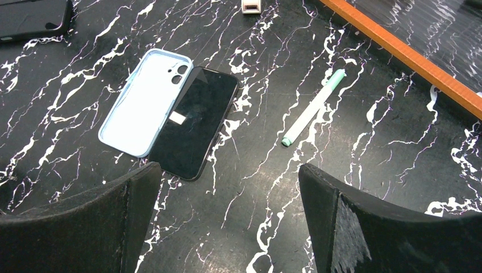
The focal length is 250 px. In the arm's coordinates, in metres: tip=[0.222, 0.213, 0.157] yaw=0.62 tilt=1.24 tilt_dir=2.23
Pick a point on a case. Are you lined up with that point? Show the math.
Case: pixel (136, 119)
Going straight down, the gripper lands at: (249, 198)
Gap right in the picture: about -0.147 m
Gap up in the picture: about 0.105 m
Picture right, in the arm's axes = (cos(yaw), sin(yaw)) = (cos(0.62), sin(0.62)) = (0.814, 0.581)
Picture up, in the arm's axes = (-sin(yaw), cos(yaw)) = (-0.581, 0.814)
Move = gap right * picture right + gap up * picture up = -0.147 * (0.814, 0.581) + 0.105 * (-0.581, 0.814) = (-0.181, 0.000) m
Target = tip + move = (0.222, 0.213) + (-0.181, 0.000) = (0.041, 0.213) m
Length of the move = sqrt((-0.181)^2 + 0.000^2) = 0.181 m
Lined up (within 0.02 m)? 0.181 >= 0.02, so no
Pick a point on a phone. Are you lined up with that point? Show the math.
Phone: pixel (186, 137)
Going straight down, the gripper lands at: (249, 198)
Gap right in the picture: about -0.075 m
Gap up in the picture: about 0.074 m
Picture right, in the arm's axes = (cos(yaw), sin(yaw)) = (cos(0.62), sin(0.62)) = (0.814, 0.581)
Picture up, in the arm's axes = (-sin(yaw), cos(yaw)) = (-0.581, 0.814)
Move = gap right * picture right + gap up * picture up = -0.075 * (0.814, 0.581) + 0.074 * (-0.581, 0.814) = (-0.104, 0.017) m
Target = tip + move = (0.222, 0.213) + (-0.104, 0.017) = (0.118, 0.230) m
Length of the move = sqrt((-0.104)^2 + 0.017^2) = 0.105 m
Lined up (within 0.02 m)? 0.105 >= 0.02, so no
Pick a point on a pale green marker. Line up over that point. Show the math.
Pale green marker: pixel (291, 135)
Going straight down, the gripper lands at: (249, 198)
Gap right in the picture: about 0.053 m
Gap up in the picture: about 0.071 m
Picture right, in the arm's axes = (cos(yaw), sin(yaw)) = (cos(0.62), sin(0.62)) = (0.814, 0.581)
Picture up, in the arm's axes = (-sin(yaw), cos(yaw)) = (-0.581, 0.814)
Move = gap right * picture right + gap up * picture up = 0.053 * (0.814, 0.581) + 0.071 * (-0.581, 0.814) = (0.002, 0.089) m
Target = tip + move = (0.222, 0.213) + (0.002, 0.089) = (0.224, 0.302) m
Length of the move = sqrt(0.002^2 + 0.089^2) = 0.089 m
Lined up already (within 0.02 m)? 0.089 >= 0.02, so no
